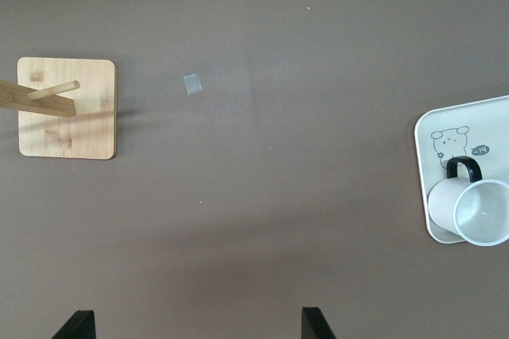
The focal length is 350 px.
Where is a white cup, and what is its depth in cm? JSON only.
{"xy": [469, 207], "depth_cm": 56.8}
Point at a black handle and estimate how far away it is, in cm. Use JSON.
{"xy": [467, 162], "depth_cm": 50.4}
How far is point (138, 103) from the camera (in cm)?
57.4
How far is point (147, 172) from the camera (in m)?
0.586
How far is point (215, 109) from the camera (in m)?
0.570
